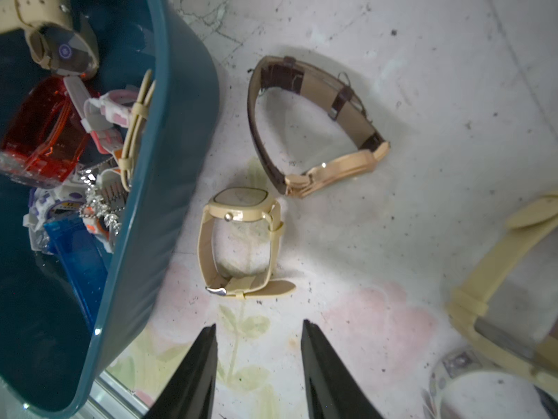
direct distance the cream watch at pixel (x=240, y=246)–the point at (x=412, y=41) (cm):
14
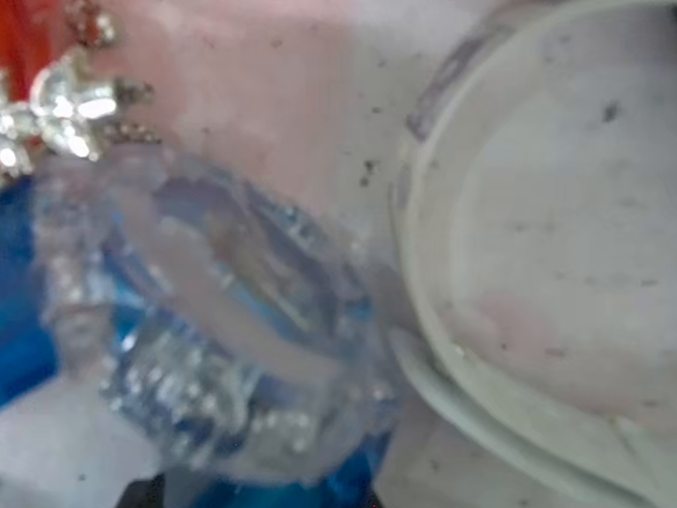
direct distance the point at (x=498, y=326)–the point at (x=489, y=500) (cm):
3
